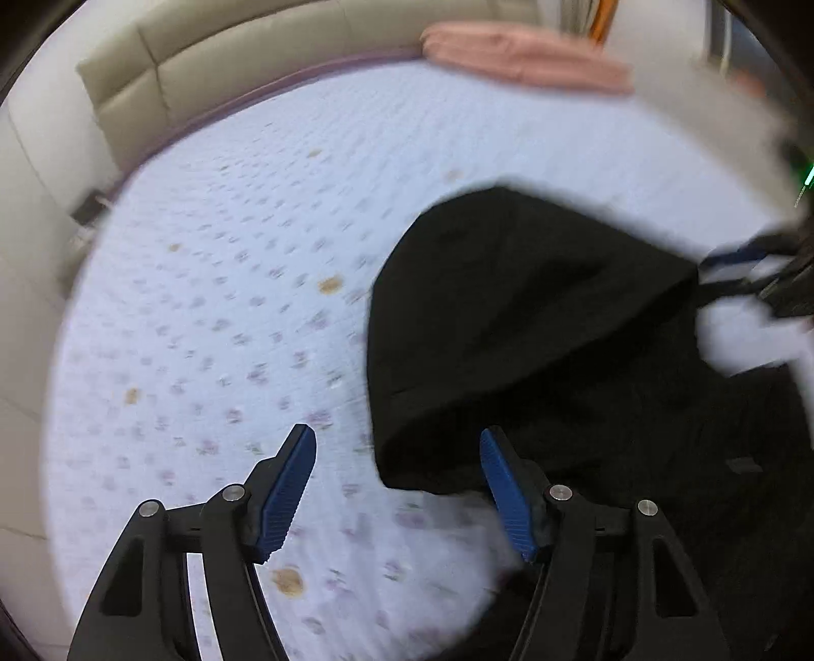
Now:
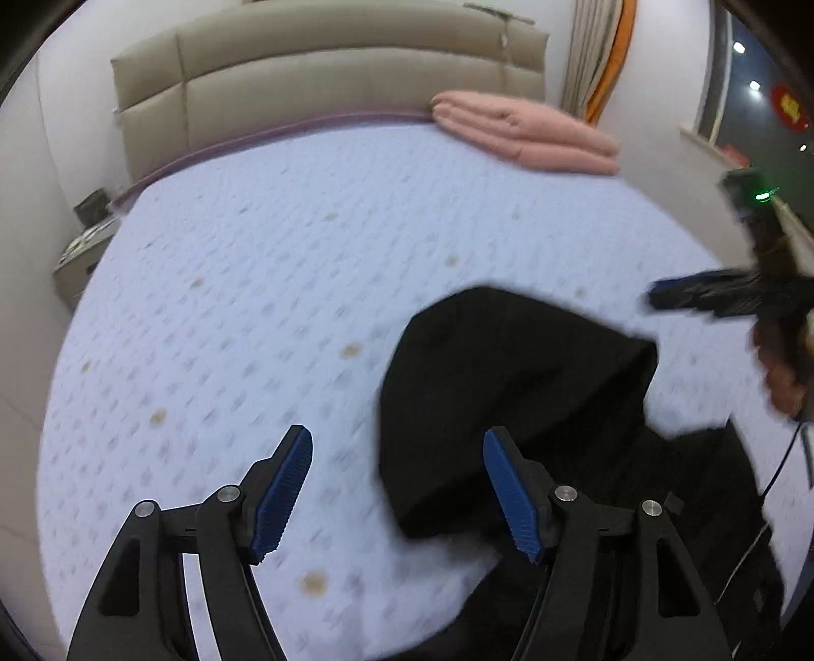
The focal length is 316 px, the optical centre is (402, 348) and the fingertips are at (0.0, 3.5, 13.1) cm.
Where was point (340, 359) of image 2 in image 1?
[318, 295]
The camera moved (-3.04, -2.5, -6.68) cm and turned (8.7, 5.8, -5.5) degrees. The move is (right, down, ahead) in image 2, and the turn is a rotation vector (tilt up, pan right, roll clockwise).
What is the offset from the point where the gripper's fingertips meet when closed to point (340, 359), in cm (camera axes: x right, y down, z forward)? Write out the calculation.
Match in image 1: (318, 295)
Lens distortion: small
With the camera's turn undone = (318, 295) rotated by (-8.7, -5.8, 5.5) degrees = (288, 333)
Parallax in x = 288 - 340 = -52 px
Pixels from centre = 288 - 402 = -114 px
Depth = (focal length * move right - pixels from centre * move ahead) / parallax = (316 * (-3.04) - (-114) * (-6.68)) / (-52) = (-960.64 - 761.52) / (-52) = -1722.16 / (-52) = 33.1 cm
Right of the camera = (x - centre x) * depth / focal length = (340 - 402) * 33.1 / 316 = -6.5 cm
Down from the camera = (y - centre y) * depth / focal length = (359 - 348) * 33.1 / 316 = 1.2 cm
Offset = (right, down, depth) - fingertips = (-6.5, 1.2, 33.1) - (0.0, 3.5, 13.1) = (-6.5, -2.3, 20.0) cm
If I closed now, would that point be between the fingertips? no
